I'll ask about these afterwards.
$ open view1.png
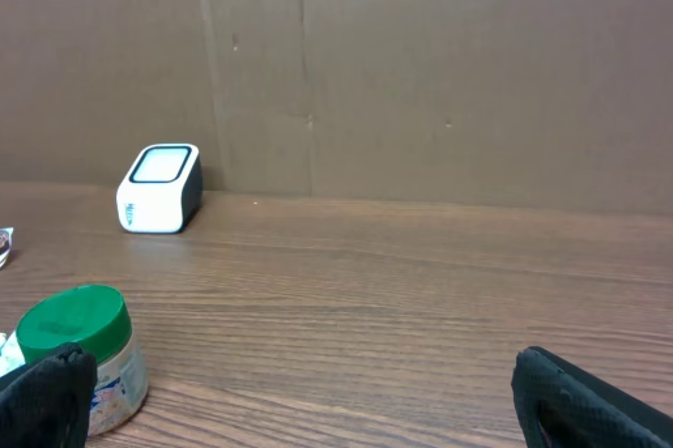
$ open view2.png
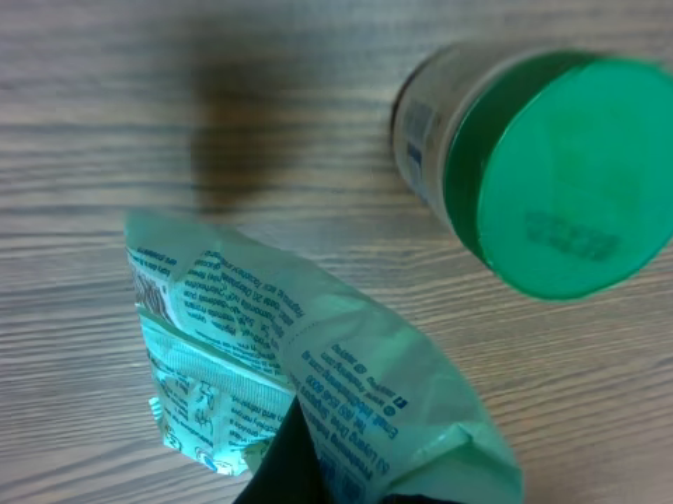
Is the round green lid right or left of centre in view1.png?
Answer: Left
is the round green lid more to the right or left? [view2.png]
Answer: Right
